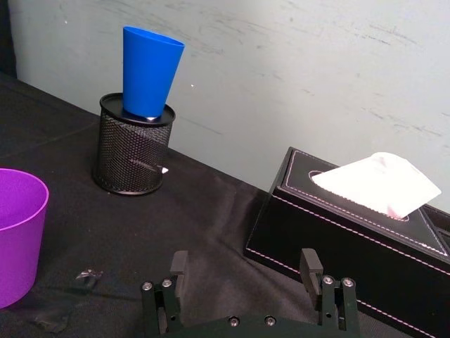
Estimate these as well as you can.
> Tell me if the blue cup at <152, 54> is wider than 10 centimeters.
no
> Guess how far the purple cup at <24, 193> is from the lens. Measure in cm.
19.7 centimeters
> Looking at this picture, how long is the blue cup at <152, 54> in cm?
9.6 centimeters
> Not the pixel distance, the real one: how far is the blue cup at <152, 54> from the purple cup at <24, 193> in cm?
16.4 centimeters
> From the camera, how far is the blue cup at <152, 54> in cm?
26.6 centimeters
